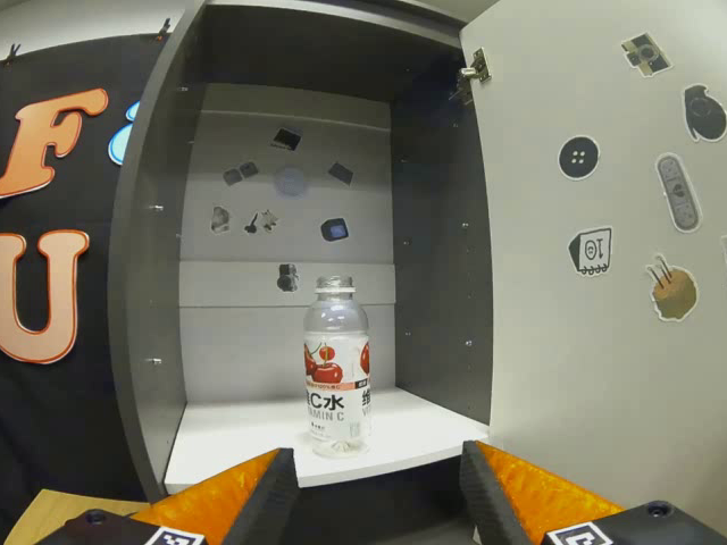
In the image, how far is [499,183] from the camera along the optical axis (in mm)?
368

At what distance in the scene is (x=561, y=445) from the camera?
26.0 cm

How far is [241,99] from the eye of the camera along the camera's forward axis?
1.912ft

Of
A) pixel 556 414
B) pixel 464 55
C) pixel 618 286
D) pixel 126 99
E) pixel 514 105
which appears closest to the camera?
pixel 618 286

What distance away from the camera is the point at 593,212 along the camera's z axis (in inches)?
9.93

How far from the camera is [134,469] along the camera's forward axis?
1.773ft

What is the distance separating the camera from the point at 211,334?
1.748 ft

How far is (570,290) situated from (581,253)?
3.7cm

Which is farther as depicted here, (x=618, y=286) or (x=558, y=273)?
(x=558, y=273)

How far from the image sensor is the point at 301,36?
419 mm

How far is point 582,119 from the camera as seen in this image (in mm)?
252

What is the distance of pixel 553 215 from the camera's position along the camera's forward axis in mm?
295

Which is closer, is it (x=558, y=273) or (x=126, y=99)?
(x=558, y=273)

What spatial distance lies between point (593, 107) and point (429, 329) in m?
0.41

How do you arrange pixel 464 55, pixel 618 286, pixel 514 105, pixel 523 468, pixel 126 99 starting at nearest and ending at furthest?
pixel 523 468 < pixel 618 286 < pixel 514 105 < pixel 464 55 < pixel 126 99

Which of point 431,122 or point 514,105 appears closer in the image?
point 514,105

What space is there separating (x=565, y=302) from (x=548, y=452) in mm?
164

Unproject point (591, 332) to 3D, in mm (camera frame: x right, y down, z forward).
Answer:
(186, 53, 252)

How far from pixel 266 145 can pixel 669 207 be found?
602 mm

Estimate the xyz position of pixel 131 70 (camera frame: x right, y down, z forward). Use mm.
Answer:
(-562, -562, 611)

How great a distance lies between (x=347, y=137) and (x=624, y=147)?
0.53m

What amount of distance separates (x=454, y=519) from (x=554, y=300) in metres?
0.37

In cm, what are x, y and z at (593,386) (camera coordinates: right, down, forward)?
(19.0, 10.5, 24.2)
